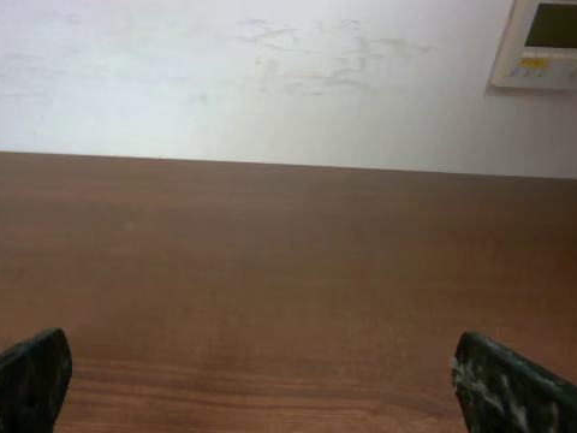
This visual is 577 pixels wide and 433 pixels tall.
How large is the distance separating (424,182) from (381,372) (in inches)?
15.05

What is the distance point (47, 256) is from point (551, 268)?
52.9cm

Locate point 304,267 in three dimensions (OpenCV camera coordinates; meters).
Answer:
(0.016, 0.052, 0.402)

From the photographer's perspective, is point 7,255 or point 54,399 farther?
point 7,255

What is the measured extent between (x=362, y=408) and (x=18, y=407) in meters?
0.24

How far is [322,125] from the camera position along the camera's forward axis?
23.57 inches

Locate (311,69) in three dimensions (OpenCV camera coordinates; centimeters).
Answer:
(3.3, -20.9, 55.5)

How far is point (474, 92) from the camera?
0.58 metres

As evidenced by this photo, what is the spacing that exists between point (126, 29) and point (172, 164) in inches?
7.78

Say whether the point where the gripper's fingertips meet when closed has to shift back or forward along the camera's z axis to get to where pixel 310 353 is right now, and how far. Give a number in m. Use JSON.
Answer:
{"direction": "forward", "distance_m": 0.212}

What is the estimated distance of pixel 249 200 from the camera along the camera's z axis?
51.8 cm

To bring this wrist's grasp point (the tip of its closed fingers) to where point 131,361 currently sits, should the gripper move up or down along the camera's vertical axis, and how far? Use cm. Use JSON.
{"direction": "down", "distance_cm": 7.4}

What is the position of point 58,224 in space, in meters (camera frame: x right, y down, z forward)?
(-0.266, 0.009, 0.432)

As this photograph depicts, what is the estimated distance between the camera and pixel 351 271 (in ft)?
1.32

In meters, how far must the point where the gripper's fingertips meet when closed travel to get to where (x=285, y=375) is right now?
0.21

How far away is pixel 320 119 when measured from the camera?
23.35 inches

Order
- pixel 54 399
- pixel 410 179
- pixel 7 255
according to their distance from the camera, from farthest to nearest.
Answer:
pixel 410 179
pixel 7 255
pixel 54 399

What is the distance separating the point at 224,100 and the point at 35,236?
0.31 metres

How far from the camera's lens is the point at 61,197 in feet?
1.59

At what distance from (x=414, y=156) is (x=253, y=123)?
260 millimetres

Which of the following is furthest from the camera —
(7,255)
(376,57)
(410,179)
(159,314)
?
(410,179)

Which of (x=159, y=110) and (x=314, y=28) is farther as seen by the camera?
(x=159, y=110)

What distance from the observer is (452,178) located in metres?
0.63

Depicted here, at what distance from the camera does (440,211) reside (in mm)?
533

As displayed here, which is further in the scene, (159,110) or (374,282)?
(159,110)

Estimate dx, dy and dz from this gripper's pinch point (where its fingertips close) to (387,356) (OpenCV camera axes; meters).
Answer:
(0.084, 0.075, 0.217)

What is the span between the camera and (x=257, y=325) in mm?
327
